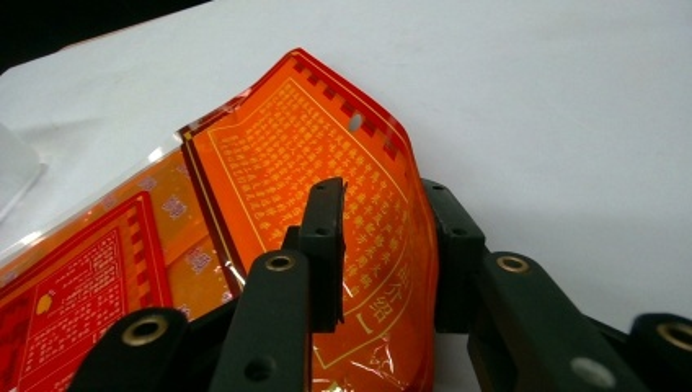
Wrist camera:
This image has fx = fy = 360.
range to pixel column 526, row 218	4.8 inches
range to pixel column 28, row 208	9.9 inches
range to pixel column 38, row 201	9.9 inches
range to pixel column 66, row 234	6.8 inches
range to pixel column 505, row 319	2.3 inches
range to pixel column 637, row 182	4.6 inches
